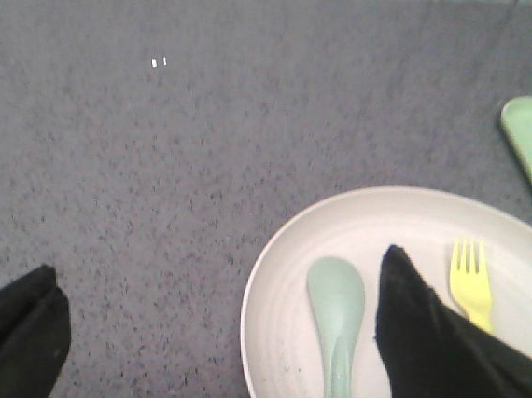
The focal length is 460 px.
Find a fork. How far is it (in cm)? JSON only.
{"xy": [470, 284], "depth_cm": 30.2}
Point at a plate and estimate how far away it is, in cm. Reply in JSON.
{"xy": [289, 308], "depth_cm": 29.6}
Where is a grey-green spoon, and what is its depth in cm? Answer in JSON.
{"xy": [337, 316], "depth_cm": 28.2}
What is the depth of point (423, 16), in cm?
55.4
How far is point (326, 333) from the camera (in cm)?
27.9
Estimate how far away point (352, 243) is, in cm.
32.6
